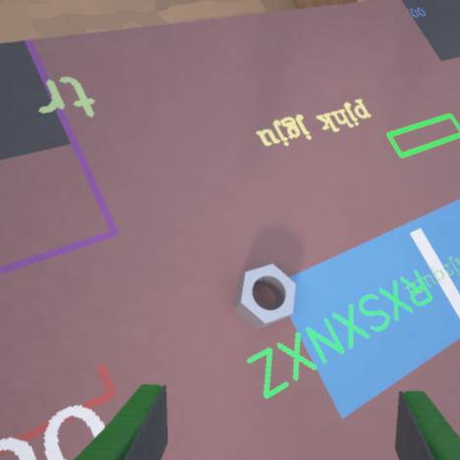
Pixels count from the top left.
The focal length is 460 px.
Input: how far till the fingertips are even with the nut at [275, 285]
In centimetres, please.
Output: 10 cm
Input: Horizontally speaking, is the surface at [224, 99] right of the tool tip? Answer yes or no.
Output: no
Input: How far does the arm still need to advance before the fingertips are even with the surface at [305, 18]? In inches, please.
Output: 9 in
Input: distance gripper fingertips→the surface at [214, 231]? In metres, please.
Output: 0.12 m
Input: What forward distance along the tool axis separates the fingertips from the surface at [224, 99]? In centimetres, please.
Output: 16 cm
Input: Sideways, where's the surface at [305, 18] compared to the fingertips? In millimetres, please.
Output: right: 13 mm
